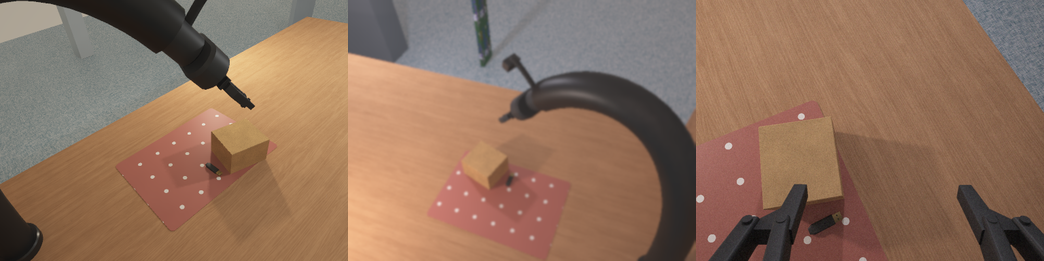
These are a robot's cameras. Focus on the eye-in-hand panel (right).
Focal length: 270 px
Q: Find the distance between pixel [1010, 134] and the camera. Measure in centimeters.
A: 43.9 centimeters
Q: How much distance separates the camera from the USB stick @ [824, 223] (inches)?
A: 14.8 inches
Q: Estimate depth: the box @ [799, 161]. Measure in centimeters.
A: 33.7 centimeters
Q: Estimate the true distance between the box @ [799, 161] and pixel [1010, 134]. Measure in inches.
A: 13.2 inches
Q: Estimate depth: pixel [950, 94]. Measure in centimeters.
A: 45.4 centimeters
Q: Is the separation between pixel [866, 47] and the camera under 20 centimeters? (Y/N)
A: N
